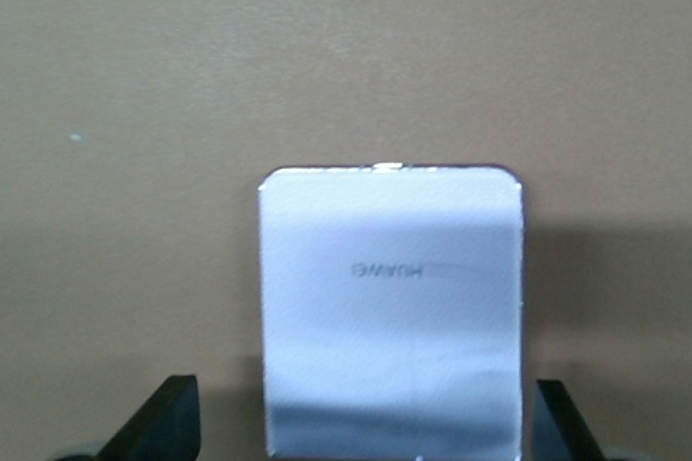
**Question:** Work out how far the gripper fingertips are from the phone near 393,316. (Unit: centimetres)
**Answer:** Something like 2.5 cm.

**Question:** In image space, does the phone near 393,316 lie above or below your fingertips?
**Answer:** The phone near 393,316 appears above the fingertips in the photo.

